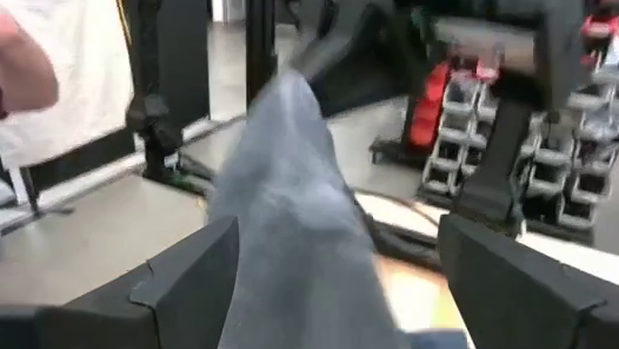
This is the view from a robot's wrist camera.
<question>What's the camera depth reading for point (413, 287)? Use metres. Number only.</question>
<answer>0.56</answer>
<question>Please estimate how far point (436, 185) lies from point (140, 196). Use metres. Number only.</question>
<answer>1.75</answer>
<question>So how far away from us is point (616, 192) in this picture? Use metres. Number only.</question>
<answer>2.58</answer>
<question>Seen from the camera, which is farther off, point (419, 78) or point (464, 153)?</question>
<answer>point (464, 153)</answer>
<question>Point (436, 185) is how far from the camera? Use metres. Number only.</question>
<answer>2.21</answer>
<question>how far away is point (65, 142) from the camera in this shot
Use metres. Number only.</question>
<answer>2.14</answer>
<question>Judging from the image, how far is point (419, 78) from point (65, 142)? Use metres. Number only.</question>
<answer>2.46</answer>
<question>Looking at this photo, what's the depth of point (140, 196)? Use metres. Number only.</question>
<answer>2.26</answer>
